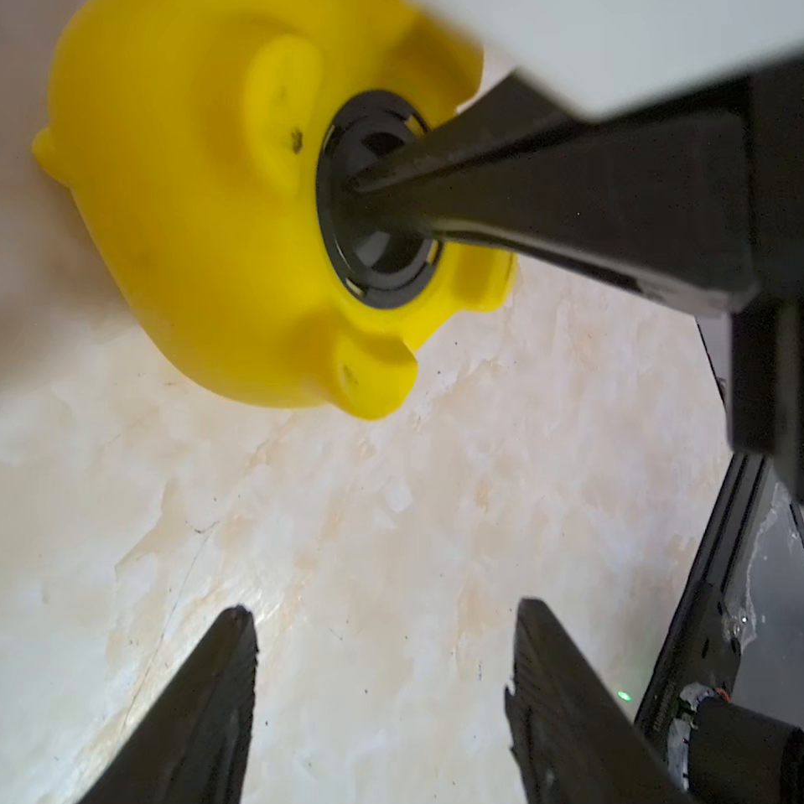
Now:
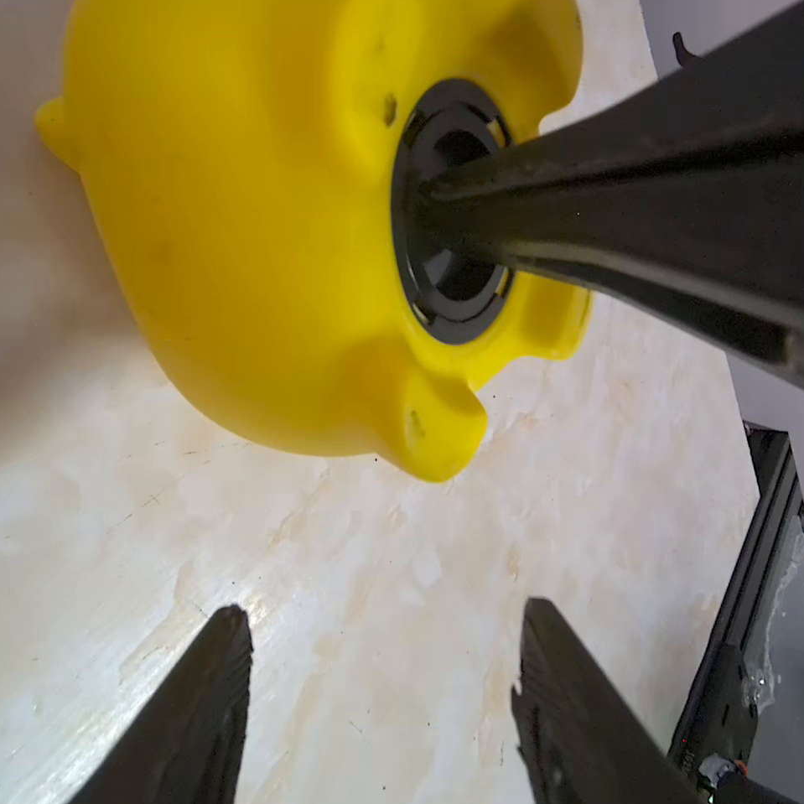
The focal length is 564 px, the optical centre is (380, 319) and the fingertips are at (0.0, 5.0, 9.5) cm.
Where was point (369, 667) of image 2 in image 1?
[346, 582]
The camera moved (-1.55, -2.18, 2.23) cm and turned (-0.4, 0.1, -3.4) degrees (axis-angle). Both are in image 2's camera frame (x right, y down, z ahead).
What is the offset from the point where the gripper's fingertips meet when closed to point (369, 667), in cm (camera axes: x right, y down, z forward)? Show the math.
Same point in image 1: (346, 582)
Lens distortion: small
Without the rotation = (346, 582) rotated by (0.4, -0.1, 3.4) degrees = (330, 575)
Parallax in y = 575 − 667 = -92 px
Pixels from centre = 575 − 319 = 256 px
Depth = (focal length × move down − pixels from centre × move ahead) / parallax = (564 × (-2.18) − 256 × 2.23) / (-92) = (-1229.52 − 570.88) / (-92) = -1800.4 / (-92) = 19.6 cm
Right of the camera ≈ -0.4 cm
Down from the camera ≈ 11.4 cm
From the fingertips = (right, down, depth) − fingertips = (-0.4, 11.4, 19.6) − (0.0, 5.0, 9.5) = (-0.4, 6.4, 10.1) cm
Between the fingers? no
